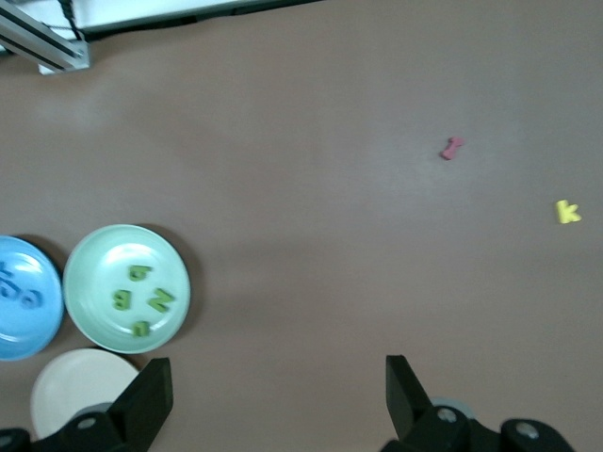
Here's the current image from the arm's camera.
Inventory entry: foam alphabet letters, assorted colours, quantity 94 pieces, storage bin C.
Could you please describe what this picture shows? The picture shows a brownish-grey surface with blue, green and white plates at the left, small letter-shaped pieces on two of the plates and on the surface, and black gripper parts at the bottom edge.
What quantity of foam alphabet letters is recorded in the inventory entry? 94 pieces
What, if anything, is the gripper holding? Nothing.
What depth would a depth sensor at the camera report for the surface at column 91, row 125? The depth is 56.7 centimetres.
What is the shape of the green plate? The green plate is round.
How far away from the viewer does the green plate @ column 98, row 255 sit? Its depth is about 56.9 centimetres.
